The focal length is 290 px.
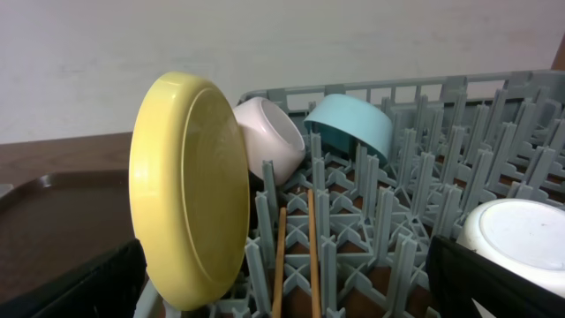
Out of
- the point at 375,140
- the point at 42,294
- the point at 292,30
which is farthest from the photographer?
the point at 292,30

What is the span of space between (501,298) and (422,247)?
0.237m

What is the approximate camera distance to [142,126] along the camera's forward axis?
16.3cm

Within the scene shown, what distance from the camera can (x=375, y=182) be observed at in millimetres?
292

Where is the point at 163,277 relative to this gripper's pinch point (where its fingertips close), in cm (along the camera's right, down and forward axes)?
(-6.5, 3.2, 6.4)

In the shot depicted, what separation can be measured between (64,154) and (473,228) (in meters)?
0.683

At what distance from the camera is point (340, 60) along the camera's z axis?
0.561 meters

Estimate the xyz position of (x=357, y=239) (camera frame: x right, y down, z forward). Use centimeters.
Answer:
(8.0, 8.4, 29.4)

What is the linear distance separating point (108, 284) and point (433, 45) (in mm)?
631

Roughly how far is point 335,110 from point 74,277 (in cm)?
30.9

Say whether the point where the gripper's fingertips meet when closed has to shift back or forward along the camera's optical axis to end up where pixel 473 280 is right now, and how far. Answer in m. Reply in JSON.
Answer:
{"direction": "back", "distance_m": 0.022}

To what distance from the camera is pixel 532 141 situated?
1.347 ft

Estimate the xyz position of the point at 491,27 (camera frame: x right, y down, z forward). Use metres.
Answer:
(0.395, -0.243, 0.530)

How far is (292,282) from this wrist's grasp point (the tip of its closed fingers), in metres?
0.181

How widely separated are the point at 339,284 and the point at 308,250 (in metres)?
0.047

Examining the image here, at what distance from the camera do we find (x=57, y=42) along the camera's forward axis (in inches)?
21.33

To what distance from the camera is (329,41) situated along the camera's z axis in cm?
54.3

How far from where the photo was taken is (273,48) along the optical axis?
54.8 cm

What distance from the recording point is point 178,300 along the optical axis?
0.170m

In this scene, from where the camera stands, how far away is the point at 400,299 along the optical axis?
223 mm

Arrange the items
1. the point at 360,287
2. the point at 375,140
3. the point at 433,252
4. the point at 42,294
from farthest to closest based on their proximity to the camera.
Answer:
the point at 375,140 → the point at 360,287 → the point at 433,252 → the point at 42,294

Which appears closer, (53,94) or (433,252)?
(433,252)

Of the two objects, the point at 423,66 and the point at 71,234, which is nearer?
the point at 71,234

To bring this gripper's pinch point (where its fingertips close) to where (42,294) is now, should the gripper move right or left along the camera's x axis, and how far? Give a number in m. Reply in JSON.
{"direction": "left", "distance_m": 0.050}

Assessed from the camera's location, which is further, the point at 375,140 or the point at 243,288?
the point at 375,140

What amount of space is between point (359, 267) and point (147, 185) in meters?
0.196

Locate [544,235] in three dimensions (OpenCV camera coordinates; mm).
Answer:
(131, 39, 141)
